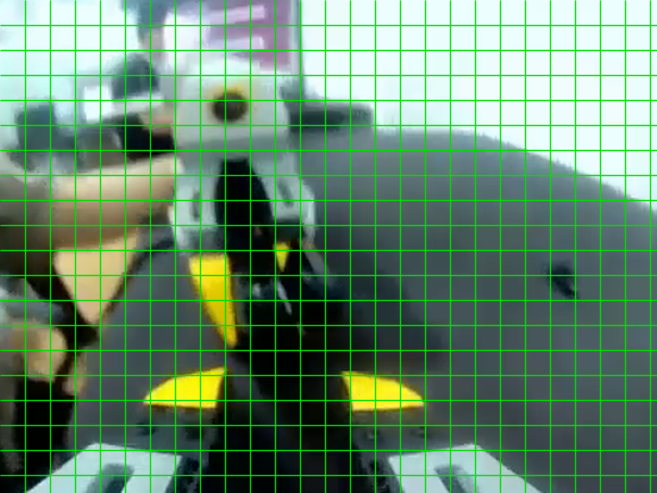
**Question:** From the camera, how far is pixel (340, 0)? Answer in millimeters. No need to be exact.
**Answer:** 1232

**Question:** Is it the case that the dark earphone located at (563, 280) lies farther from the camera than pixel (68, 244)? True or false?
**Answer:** false

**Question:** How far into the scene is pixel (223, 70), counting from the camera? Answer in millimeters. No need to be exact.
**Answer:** 172

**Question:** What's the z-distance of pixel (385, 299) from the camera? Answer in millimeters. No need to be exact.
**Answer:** 187

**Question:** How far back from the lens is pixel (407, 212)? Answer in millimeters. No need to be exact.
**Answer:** 296

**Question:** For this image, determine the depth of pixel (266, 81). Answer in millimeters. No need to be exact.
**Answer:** 181

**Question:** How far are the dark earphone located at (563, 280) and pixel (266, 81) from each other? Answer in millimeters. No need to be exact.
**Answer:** 242

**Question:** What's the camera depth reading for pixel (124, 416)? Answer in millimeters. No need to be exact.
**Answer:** 107

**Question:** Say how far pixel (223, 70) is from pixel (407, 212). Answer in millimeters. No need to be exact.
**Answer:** 199

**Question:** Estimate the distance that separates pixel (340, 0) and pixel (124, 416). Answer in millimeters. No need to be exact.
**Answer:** 1678

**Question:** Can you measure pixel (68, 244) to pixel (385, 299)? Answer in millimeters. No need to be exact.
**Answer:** 349

